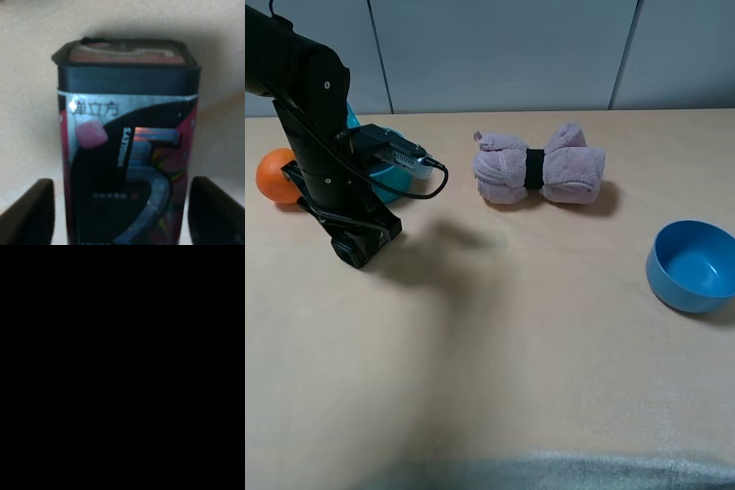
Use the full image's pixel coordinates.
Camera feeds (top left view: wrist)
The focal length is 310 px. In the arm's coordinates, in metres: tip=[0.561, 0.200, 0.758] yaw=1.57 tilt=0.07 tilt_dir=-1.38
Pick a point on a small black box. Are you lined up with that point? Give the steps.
Small black box: pixel (126, 153)
Where the gripper would land: (119, 199)
Gap right in the image ≈ 0.002 m
Gap up in the image ≈ 0.030 m
Image right, in the arm's axes = (cos(yaw), sin(yaw)) = (cos(1.57), sin(1.57)) = (0.001, 1.000)
Image up, in the arm's axes = (-sin(yaw), cos(yaw)) = (-1.000, 0.001)
Move = gap right × image right + gap up × image up = 0.002 × (0.001, 1.000) + 0.030 × (-1.000, 0.001) = (-0.030, 0.002) m
New position = tip + move = (0.561, 0.200) + (-0.030, 0.002) = (0.531, 0.202) m
Distance to move = √((-0.030)² + 0.002²) = 0.030 m
Lined up (within 0.02 m)? 0.030 ≥ 0.02, so no
